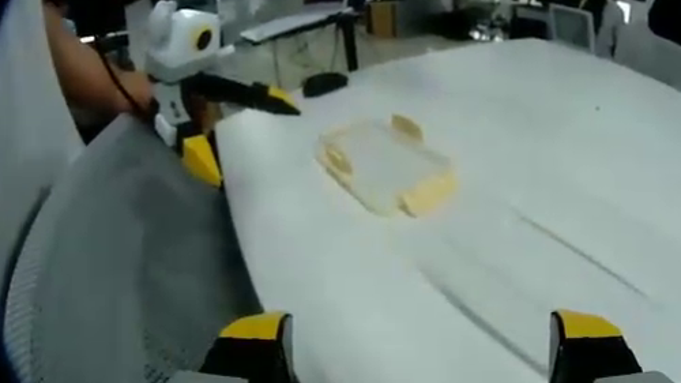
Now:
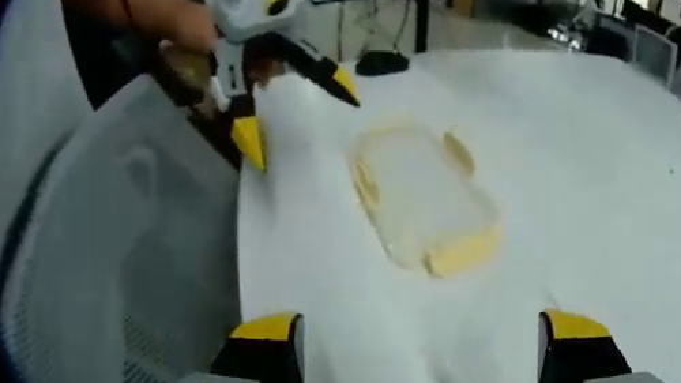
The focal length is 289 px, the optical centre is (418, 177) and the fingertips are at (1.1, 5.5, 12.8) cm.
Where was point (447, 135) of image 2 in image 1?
[394, 117]
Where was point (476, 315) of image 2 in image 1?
[455, 235]
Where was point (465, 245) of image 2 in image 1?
[431, 189]
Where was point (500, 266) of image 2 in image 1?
[465, 198]
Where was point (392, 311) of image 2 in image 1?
[384, 248]
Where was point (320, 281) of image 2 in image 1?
[317, 242]
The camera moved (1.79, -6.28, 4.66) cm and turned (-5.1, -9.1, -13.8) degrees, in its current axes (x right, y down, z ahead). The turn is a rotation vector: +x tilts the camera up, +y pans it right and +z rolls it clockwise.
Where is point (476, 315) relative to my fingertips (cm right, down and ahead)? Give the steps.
Match in image 1: (455, 235)
Lens distortion: too large to triangulate
Estimated depth ≈ 19.3 cm
Right of the camera ≈ 4.3 cm
Down from the camera ≈ 10.2 cm
From the fingertips = (right, down, depth) - fingertips = (4.3, 10.2, 19.3) - (1.1, 5.5, 12.8) = (3.2, 4.7, 6.5) cm
If I closed now, would that point be between the fingertips? no
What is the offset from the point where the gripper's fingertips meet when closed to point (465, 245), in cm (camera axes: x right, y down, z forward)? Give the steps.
Match in image 1: (431, 189)
Lens distortion: small
Without the rotation = (431, 189) rotated by (5.1, 9.1, 13.8) degrees = (477, 172)
Shift in y = 172 - 245 = -73 px
Pixels from centre = 172 - 177 = -5 px
Depth = (focal length × move down - pixels from centre × move ahead) / shift = (289 × (-6.28) - (-5) × 4.66) / (-73) = (-1814.92 - (-23.3)) / (-73) = -1791.62 / (-73) = 24.5 cm
Right of the camera ≈ 4.2 cm
Down from the camera ≈ 6.0 cm
From the fingertips = (right, down, depth) - fingertips = (4.2, 6.0, 24.5) - (1.1, 5.5, 12.8) = (3.1, 0.5, 11.7) cm
If I closed now, would that point be between the fingertips? no
